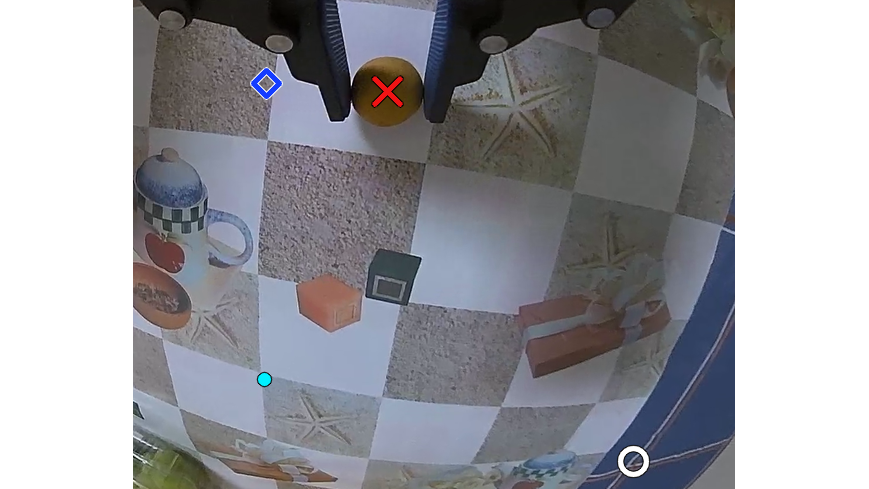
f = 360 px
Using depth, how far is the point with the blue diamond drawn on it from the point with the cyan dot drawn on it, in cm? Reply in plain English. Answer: They're about 15.2 centimeters apart.
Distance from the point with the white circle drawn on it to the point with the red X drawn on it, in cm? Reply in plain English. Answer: Roughly 34.4 centimeters.
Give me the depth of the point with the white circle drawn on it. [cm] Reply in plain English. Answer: It's 24.2 centimeters away.
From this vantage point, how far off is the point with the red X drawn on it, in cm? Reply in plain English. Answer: Somewhere near 11.0 centimeters.
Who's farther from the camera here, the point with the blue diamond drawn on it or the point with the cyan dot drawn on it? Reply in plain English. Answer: Looks like the point with the cyan dot drawn on it.
